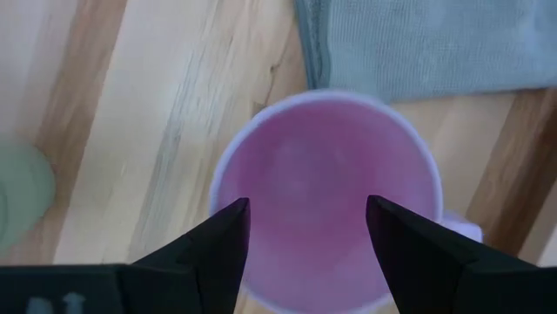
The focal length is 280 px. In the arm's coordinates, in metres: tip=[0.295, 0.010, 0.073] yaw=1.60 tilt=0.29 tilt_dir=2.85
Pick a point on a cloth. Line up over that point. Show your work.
Cloth: pixel (393, 49)
Spot straight below the gripper: (287, 181)
Offset right in the image ≈ 0.065 m
Offset up in the image ≈ 0.082 m
Image right, in the arm's axes = (cos(yaw), sin(yaw)) = (cos(1.60), sin(1.60)) = (-0.029, 1.000)
Image up, in the arm's axes = (-sin(yaw), cos(yaw)) = (-1.000, -0.029)
Move = offset right × image right + offset up × image up = 0.065 × (-0.029, 1.000) + 0.082 × (-1.000, -0.029) = (-0.084, 0.063) m
Target = tip + move = (0.295, 0.010) + (-0.084, 0.063) = (0.211, 0.073) m
Distance to move = √((-0.084)² + 0.063²) = 0.105 m
Lined up before moving (within 0.02 m)? 0.105 ≥ 0.02, so no
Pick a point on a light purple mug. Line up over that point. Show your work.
Light purple mug: pixel (327, 149)
Spot straight below the gripper: (287, 181)
Offset right in the image ≈ 0.025 m
Offset up in the image ≈ 0.020 m
Image right, in the arm's axes = (cos(yaw), sin(yaw)) = (cos(1.60), sin(1.60)) = (-0.029, 1.000)
Image up, in the arm's axes = (-sin(yaw), cos(yaw)) = (-1.000, -0.029)
Move = offset right × image right + offset up × image up = 0.025 × (-0.029, 1.000) + 0.020 × (-1.000, -0.029) = (-0.021, 0.024) m
Target = tip + move = (0.295, 0.010) + (-0.021, 0.024) = (0.274, 0.034) m
Distance to move = √((-0.021)² + 0.024²) = 0.032 m
Lined up before moving (within 0.02 m)? 0.032 ≥ 0.02, so no
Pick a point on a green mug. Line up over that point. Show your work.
Green mug: pixel (28, 183)
Spot straight below the gripper: (287, 181)
Offset right in the image ≈ -0.143 m
Offset up in the image ≈ 0.004 m
Image right, in the arm's axes = (cos(yaw), sin(yaw)) = (cos(1.60), sin(1.60)) = (-0.029, 1.000)
Image up, in the arm's axes = (-sin(yaw), cos(yaw)) = (-1.000, -0.029)
Move = offset right × image right + offset up × image up = -0.143 × (-0.029, 1.000) + 0.004 × (-1.000, -0.029) = (0.000, -0.143) m
Target = tip + move = (0.295, 0.010) + (0.000, -0.143) = (0.295, -0.133) m
Distance to move = √(0.000² + (-0.143)²) = 0.143 m
Lined up before moving (within 0.02 m)? 0.143 ≥ 0.02, so no
